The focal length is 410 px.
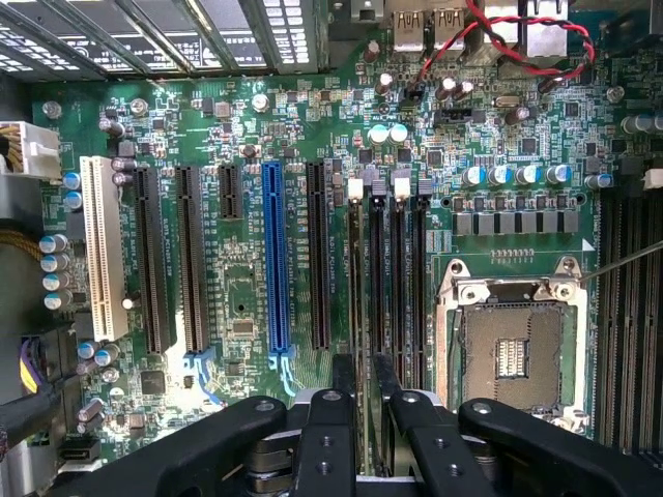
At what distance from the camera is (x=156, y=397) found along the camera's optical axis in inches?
8.26

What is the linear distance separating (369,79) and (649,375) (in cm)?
20.7

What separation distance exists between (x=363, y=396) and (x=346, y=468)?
0.433ft

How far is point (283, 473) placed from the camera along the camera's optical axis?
10.1 centimetres

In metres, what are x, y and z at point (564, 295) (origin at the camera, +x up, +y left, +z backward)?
(-0.021, -0.116, -0.201)

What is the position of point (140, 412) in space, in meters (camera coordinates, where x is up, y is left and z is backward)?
(-0.083, 0.099, -0.210)

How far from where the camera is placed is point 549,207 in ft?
0.658

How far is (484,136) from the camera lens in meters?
0.198

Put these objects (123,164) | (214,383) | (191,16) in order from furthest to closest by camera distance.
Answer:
(214,383) > (123,164) > (191,16)

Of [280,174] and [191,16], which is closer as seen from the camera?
[191,16]

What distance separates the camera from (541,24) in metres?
0.165

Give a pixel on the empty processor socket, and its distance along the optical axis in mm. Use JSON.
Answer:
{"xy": [507, 352], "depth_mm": 206}

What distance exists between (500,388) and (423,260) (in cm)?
7.8

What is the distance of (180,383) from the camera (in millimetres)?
209

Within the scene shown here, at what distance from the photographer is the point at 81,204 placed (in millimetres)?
193

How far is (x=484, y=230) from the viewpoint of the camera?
0.197 m

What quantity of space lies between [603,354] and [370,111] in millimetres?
171

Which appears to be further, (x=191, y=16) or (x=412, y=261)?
(x=412, y=261)
